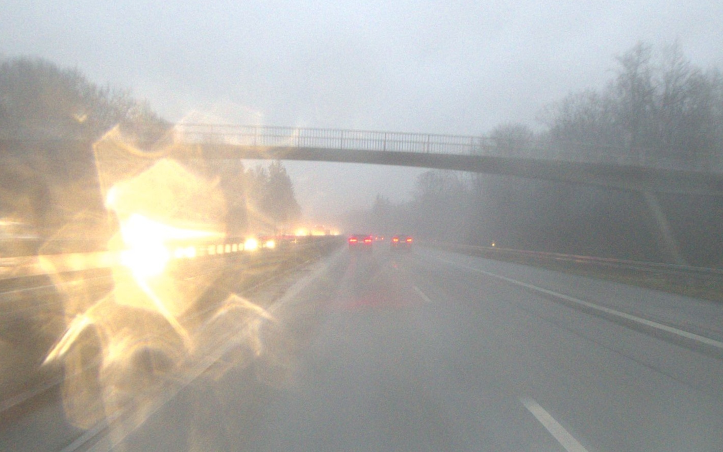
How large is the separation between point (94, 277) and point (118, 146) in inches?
1232

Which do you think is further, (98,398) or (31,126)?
(31,126)

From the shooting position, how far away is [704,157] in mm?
42178

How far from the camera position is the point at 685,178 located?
43089 mm

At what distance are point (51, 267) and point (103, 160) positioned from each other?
110 feet

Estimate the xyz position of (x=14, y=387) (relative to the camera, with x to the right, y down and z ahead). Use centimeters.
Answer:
(-300, 133, 723)

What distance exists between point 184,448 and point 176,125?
37832mm

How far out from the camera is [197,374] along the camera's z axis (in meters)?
9.21

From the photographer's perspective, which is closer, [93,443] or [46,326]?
[93,443]

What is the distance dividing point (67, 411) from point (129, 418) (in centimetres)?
75

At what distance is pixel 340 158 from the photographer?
4314cm

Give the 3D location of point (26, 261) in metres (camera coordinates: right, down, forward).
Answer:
(-3.99, 0.41, 9.94)

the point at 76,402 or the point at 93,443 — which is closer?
the point at 93,443

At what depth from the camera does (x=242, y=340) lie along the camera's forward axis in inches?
482

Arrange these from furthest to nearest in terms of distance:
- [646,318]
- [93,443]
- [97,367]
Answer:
[646,318] > [97,367] > [93,443]

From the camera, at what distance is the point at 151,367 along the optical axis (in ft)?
31.5

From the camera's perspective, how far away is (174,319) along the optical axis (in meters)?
13.2

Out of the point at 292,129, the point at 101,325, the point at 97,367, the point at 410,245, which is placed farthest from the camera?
the point at 410,245

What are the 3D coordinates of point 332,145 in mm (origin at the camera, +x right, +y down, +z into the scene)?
(-1454, -3921, 42377)

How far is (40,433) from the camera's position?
643 cm

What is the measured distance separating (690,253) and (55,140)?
32688 mm

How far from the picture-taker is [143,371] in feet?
31.1

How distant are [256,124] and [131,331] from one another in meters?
32.0
